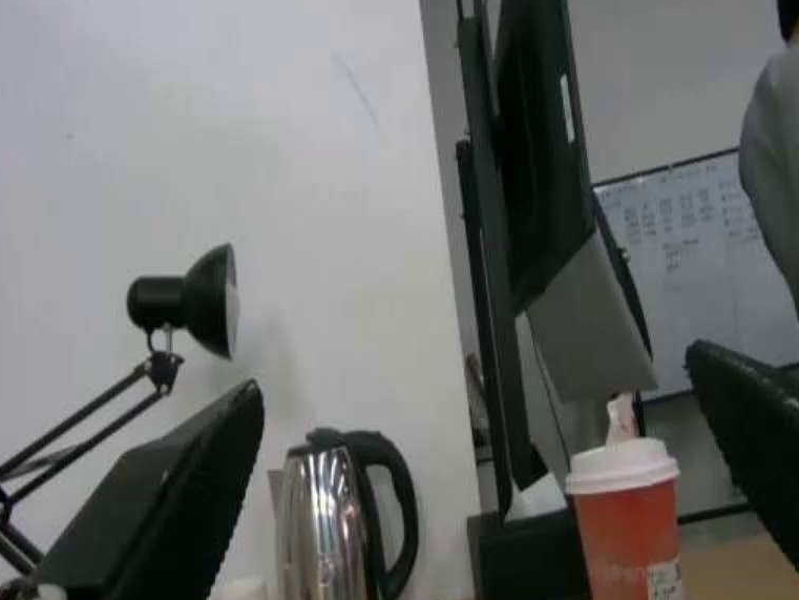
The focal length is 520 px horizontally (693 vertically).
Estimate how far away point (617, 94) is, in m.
3.263
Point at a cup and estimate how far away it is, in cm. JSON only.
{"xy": [631, 567], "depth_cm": 38.2}
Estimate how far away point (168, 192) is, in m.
0.897
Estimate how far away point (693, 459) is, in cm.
322.3
